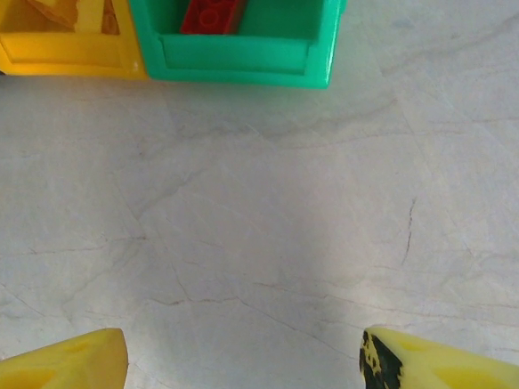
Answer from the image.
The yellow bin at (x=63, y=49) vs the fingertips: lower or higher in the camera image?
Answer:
In the camera image, the yellow bin at (x=63, y=49) appears higher than the fingertips.
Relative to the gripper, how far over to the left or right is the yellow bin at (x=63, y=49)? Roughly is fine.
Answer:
12 cm to the left or so.
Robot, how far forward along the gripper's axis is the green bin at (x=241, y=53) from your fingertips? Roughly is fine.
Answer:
The green bin at (x=241, y=53) is 17 cm ahead.
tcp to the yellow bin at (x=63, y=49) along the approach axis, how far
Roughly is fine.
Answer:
20 cm from the fingertips.
